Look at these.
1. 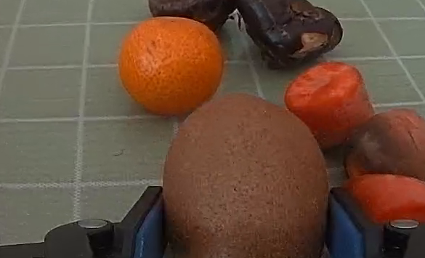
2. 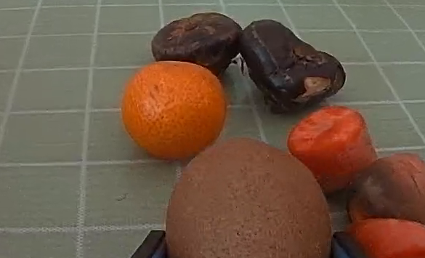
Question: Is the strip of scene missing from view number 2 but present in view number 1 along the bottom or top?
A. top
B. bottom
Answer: B

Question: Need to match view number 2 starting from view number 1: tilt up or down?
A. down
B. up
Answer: B

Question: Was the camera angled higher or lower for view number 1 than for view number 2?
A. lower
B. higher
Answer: A

